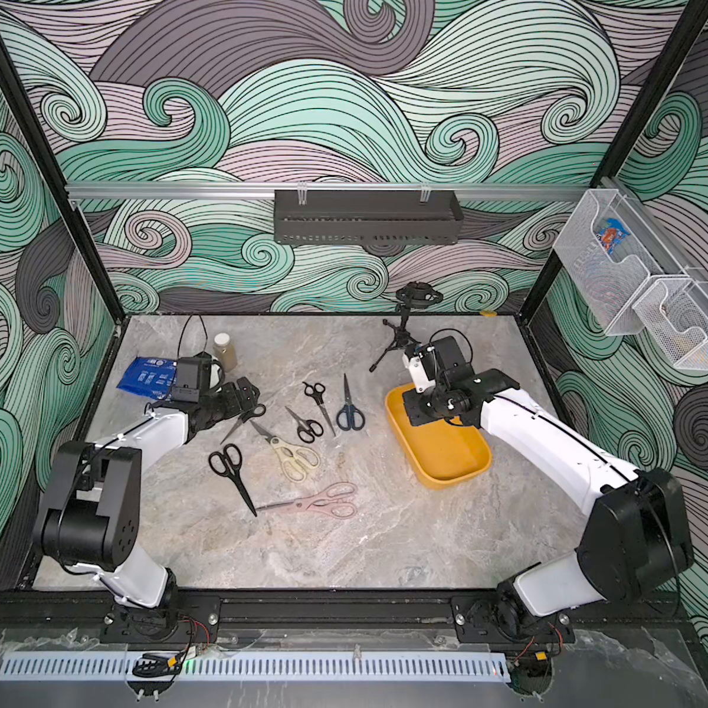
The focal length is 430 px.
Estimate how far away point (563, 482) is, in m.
0.50
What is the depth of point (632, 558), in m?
0.43
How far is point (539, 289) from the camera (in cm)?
118.6
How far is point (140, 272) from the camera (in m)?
1.17
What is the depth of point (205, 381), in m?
0.78
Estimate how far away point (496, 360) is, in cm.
113.4
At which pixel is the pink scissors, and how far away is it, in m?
(330, 501), 0.885 m
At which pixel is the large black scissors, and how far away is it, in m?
(228, 463), 0.940 m
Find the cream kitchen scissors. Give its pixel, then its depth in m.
(294, 460), 0.938 m
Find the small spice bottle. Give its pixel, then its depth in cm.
(226, 352), 104.8 cm
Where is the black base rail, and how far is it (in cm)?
(64, 612), 76.0 cm
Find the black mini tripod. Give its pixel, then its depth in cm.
(416, 294), 88.6 cm
